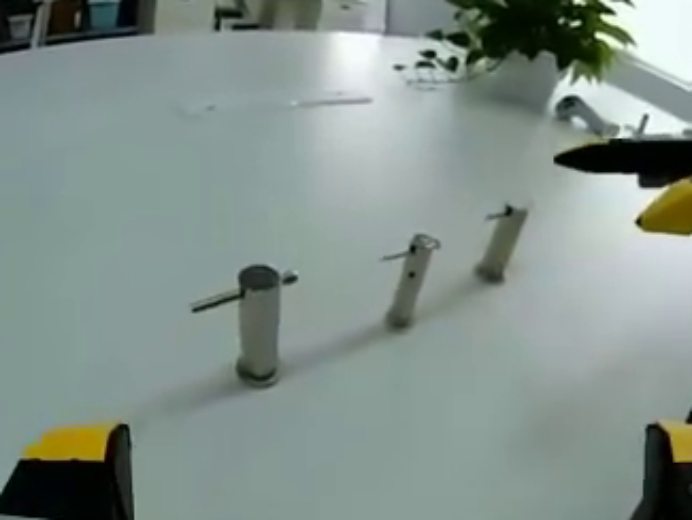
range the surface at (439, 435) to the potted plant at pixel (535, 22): 853mm
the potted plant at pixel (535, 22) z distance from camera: 761mm
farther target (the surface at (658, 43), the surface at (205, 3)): the surface at (205, 3)
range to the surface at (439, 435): 218mm
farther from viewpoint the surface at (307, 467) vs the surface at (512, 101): the surface at (512, 101)
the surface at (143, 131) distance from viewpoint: 458mm
